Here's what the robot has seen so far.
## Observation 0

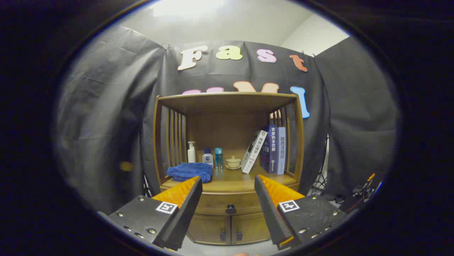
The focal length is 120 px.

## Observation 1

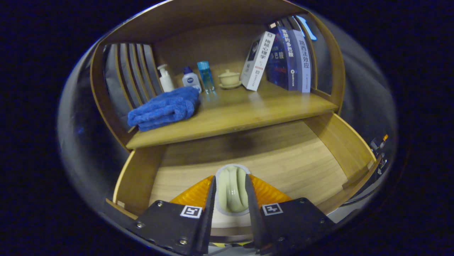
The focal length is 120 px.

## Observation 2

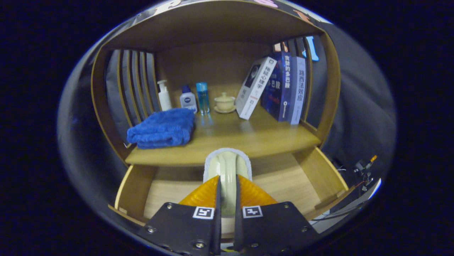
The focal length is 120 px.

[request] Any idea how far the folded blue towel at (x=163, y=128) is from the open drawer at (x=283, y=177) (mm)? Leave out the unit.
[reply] 359
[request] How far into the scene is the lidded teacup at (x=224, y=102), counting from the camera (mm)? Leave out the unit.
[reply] 404
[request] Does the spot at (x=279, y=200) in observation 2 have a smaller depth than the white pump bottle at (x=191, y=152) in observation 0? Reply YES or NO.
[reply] YES
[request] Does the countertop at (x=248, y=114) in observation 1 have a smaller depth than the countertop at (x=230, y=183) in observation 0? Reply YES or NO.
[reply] YES
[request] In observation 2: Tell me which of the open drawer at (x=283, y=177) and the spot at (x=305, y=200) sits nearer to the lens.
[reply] spot at (x=305, y=200)
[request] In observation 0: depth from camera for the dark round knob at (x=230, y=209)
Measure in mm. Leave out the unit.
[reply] 326
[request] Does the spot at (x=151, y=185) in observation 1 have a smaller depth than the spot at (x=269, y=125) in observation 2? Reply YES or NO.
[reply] YES
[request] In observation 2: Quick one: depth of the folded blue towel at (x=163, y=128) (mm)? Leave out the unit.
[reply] 240
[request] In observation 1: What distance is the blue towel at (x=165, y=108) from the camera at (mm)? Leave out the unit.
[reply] 211
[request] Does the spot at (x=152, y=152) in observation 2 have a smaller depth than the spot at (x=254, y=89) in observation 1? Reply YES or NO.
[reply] YES
